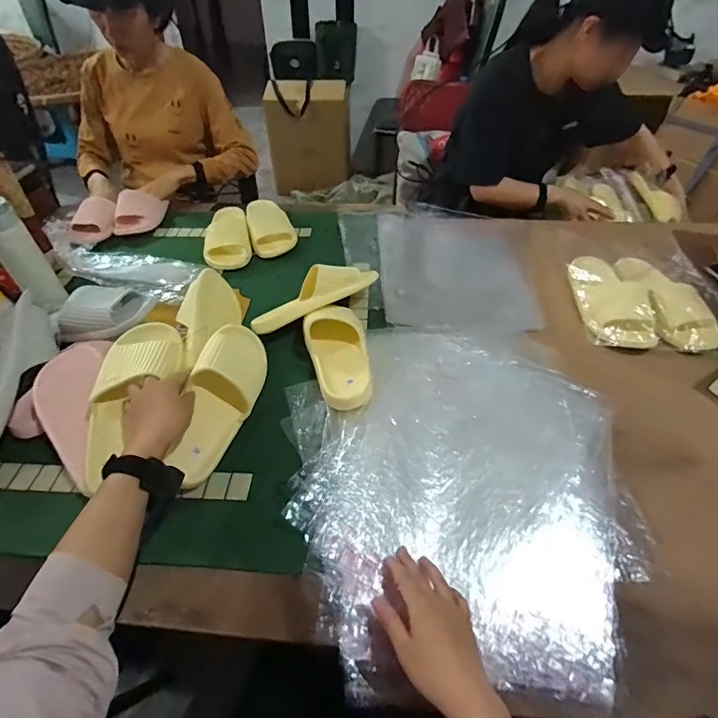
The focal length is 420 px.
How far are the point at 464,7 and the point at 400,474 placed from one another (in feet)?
6.84

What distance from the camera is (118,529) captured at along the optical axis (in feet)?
1.32

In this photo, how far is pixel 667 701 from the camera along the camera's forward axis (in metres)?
0.42

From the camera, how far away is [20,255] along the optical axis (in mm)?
720

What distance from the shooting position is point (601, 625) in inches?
18.00

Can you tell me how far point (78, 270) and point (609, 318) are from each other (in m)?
1.05

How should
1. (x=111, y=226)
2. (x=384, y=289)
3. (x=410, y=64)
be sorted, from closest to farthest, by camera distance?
(x=384, y=289) < (x=111, y=226) < (x=410, y=64)

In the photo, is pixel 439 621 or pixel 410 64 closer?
pixel 439 621

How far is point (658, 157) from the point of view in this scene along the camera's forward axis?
3.504 ft

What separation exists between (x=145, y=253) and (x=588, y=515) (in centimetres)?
99.6

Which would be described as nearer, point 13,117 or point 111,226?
point 111,226

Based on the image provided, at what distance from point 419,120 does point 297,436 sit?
108.7cm

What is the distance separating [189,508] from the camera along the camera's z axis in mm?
546

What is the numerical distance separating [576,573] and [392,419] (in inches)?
10.94

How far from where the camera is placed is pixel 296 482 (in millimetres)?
517

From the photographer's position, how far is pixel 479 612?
1.538 feet

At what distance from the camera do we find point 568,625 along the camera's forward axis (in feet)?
1.50

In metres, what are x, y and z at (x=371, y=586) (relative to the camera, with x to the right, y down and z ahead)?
(0.014, 0.253, 0.467)

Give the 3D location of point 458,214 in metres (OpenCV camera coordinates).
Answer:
(0.239, -0.348, 1.000)

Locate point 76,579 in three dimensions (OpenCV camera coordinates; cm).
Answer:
(-24.8, 19.3, 36.6)

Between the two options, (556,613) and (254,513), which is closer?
(556,613)

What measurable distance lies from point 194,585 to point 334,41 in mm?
2245

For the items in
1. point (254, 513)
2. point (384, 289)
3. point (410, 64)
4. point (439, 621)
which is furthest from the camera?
point (410, 64)
